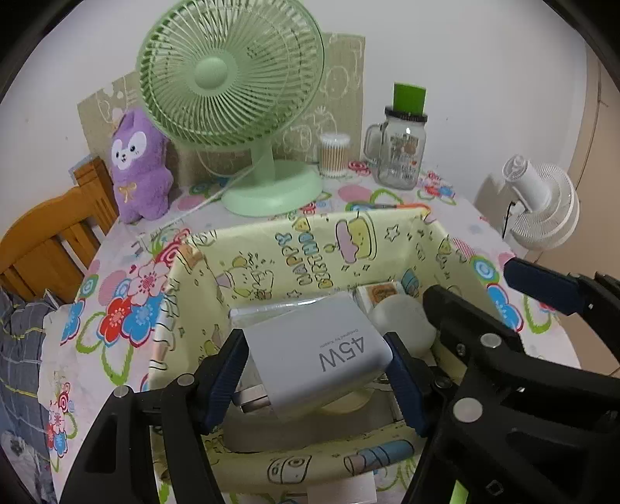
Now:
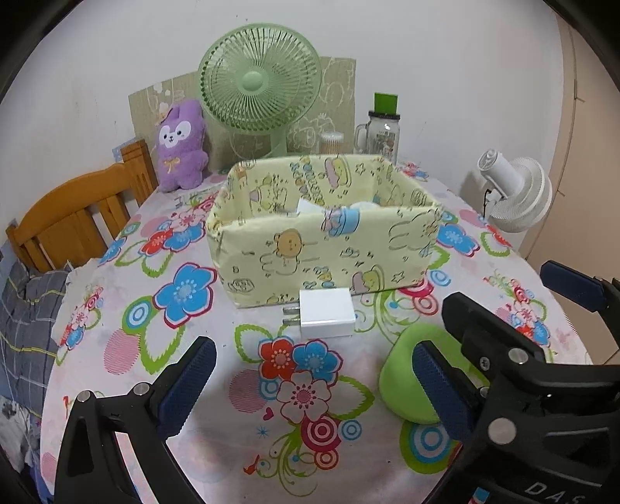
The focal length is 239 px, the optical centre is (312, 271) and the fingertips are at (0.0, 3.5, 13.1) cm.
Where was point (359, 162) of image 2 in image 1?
[392, 224]
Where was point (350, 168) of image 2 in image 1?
[377, 233]
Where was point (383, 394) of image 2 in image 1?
out of view
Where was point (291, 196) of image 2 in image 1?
[281, 280]
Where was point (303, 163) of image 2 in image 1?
[298, 232]
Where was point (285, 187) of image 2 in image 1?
[270, 270]
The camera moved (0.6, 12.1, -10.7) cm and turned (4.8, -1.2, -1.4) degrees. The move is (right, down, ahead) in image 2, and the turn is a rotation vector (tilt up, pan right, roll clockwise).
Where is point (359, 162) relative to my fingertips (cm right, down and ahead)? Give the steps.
Match in image 1: (392, 224)
Lens distortion: too large to triangulate
Depth by eye ≈ 28.6 cm
Right of the camera ≈ 6.2 cm
Down from the camera ≈ -14.2 cm
Offset = (right, down, depth) − fingertips = (6.2, -14.2, 28.6) − (0.0, 3.5, 13.1) = (6.2, -17.7, 15.5) cm
Between the fingers? no
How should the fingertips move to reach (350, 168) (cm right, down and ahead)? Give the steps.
Match in image 1: (377, 233)
Lens distortion: too large to triangulate
Depth by eye ≈ 28.8 cm
Right of the camera ≈ 5.0 cm
Down from the camera ≈ -13.4 cm
Offset = (right, down, depth) − fingertips = (5.0, -13.4, 28.8) − (0.0, 3.5, 13.1) = (5.0, -16.9, 15.7) cm
Between the fingers? no
